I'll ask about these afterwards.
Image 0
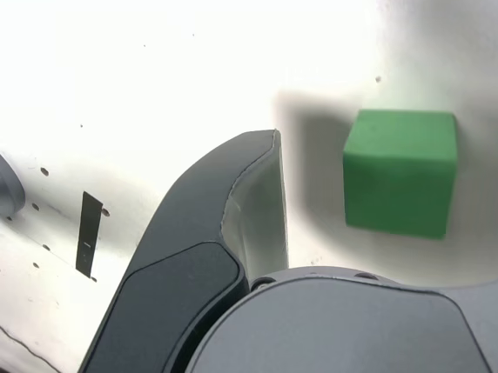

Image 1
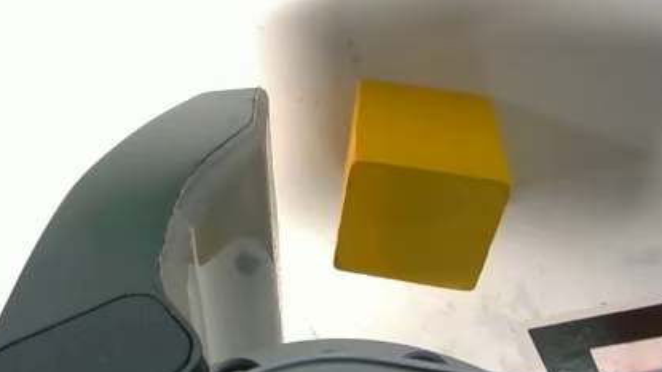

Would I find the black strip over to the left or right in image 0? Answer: left
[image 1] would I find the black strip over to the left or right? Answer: right
